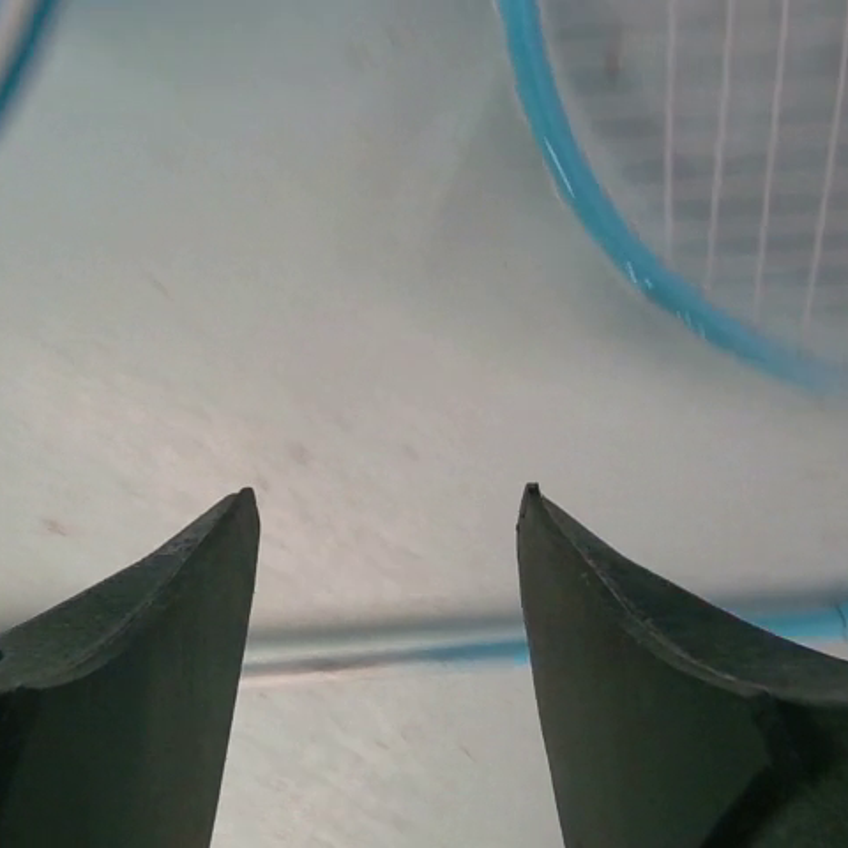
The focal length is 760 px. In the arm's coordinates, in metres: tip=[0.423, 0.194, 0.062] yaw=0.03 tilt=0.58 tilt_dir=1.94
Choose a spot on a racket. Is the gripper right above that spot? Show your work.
Racket: pixel (841, 166)
Going straight down, the gripper lands at: (425, 427)
Offset right in the image ≈ 0.085 m
Offset up in the image ≈ 0.063 m
Image right, in the arm's axes = (cos(yaw), sin(yaw)) = (cos(0.03), sin(0.03)) = (1.000, 0.030)
Image up, in the arm's axes = (-sin(yaw), cos(yaw)) = (-0.030, 1.000)
Move = offset right × image right + offset up × image up = 0.085 × (1.000, 0.030) + 0.063 × (-0.030, 1.000) = (0.083, 0.066) m
Goal = tip + move = (0.423, 0.194) + (0.083, 0.066) = (0.506, 0.260) m
Distance to move = √(0.083² + 0.066²) = 0.106 m
Lined up (within 0.02 m)? 0.106 ≥ 0.02, so no
